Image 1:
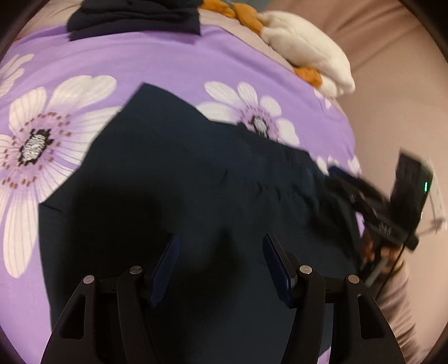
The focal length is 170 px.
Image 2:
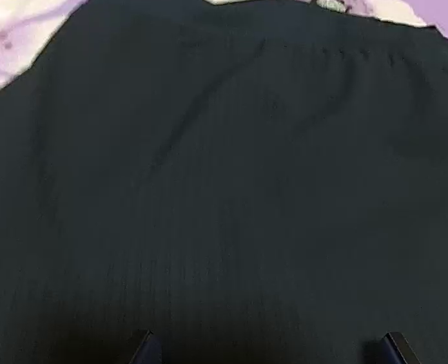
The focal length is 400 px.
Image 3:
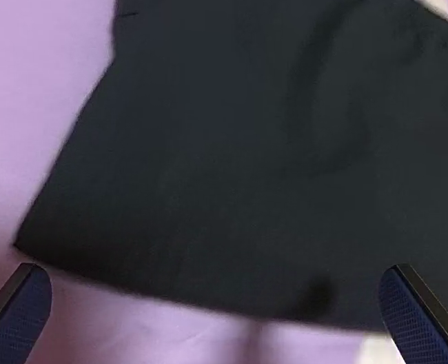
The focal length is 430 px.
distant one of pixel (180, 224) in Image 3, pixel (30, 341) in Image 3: pixel (180, 224) in Image 3
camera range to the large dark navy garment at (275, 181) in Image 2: 7.0 inches
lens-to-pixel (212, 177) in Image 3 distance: 6.7 inches
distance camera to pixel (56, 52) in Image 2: 8.3 inches
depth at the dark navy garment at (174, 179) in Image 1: 5.9 inches
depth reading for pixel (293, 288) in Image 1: 2.6 inches
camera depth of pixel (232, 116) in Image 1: 10.1 inches
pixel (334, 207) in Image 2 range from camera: 6.8 inches
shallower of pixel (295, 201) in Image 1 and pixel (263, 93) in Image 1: pixel (295, 201) in Image 1
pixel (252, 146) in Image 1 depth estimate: 8.8 inches
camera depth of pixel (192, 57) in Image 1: 10.4 inches
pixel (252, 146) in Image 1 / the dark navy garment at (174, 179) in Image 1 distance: 4.8 inches
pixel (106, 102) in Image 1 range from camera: 6.0 inches
